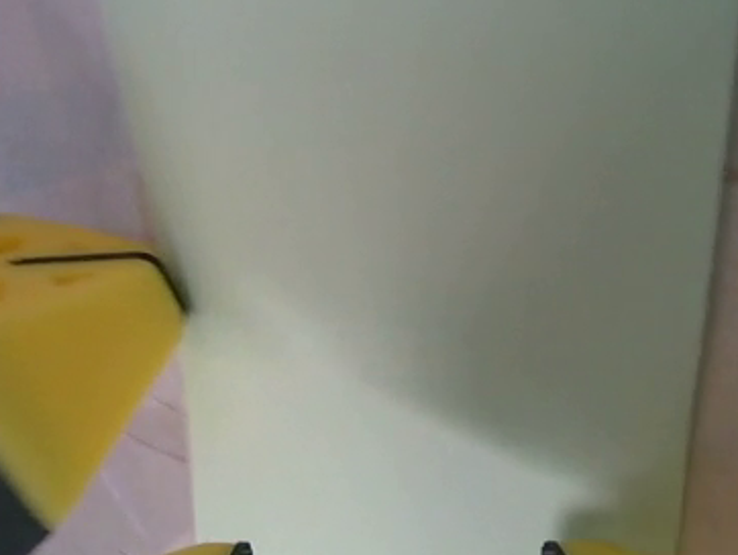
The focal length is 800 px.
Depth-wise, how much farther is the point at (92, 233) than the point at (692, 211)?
7.6 centimeters

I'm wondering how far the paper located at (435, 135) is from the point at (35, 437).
7.4 centimeters

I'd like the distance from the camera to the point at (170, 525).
20.0 centimeters

